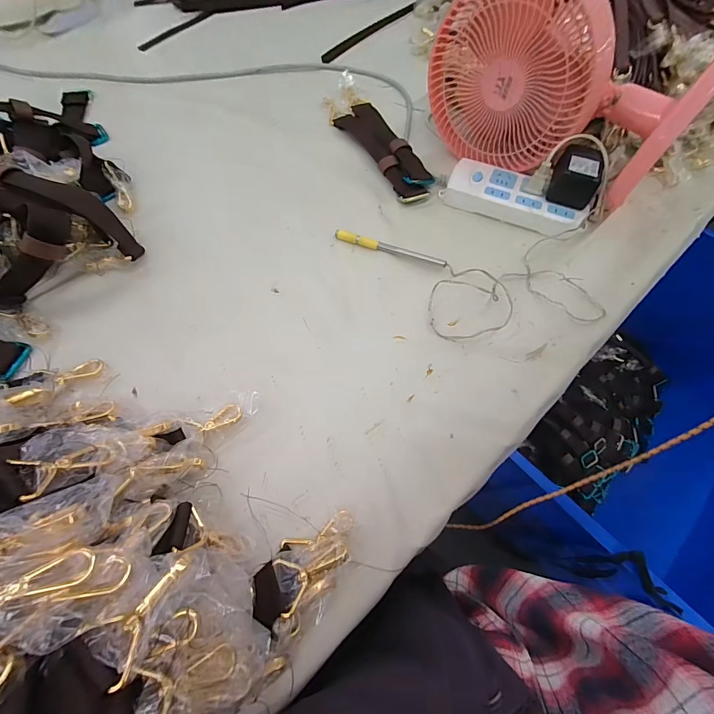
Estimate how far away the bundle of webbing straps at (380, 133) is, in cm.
54.6
